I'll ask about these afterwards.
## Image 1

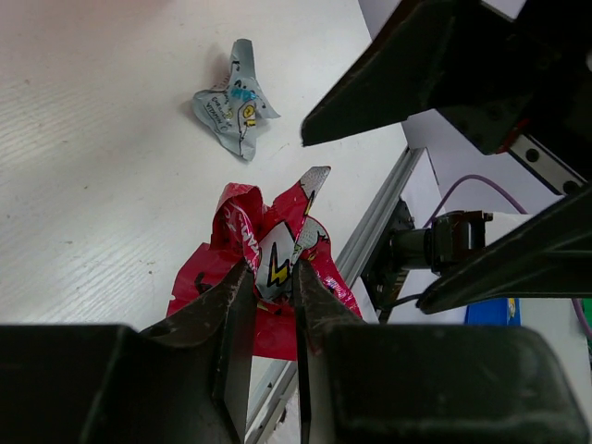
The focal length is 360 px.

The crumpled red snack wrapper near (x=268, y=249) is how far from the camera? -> about 13.0 centimetres
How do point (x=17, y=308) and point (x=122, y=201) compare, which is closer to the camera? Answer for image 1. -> point (x=17, y=308)
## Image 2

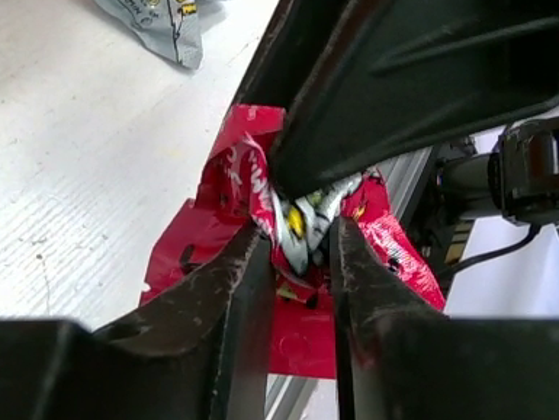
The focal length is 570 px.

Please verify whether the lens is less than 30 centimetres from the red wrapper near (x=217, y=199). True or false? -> true
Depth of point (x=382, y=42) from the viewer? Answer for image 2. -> about 12.3 centimetres
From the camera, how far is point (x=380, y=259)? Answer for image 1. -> about 53.8 centimetres
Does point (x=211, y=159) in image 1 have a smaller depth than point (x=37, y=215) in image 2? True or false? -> false
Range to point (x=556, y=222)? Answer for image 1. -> about 9.7 centimetres
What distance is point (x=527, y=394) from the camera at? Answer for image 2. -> about 3.1 centimetres
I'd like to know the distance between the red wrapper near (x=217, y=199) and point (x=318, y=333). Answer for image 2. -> about 4.3 centimetres
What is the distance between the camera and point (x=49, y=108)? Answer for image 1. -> about 22.4 centimetres
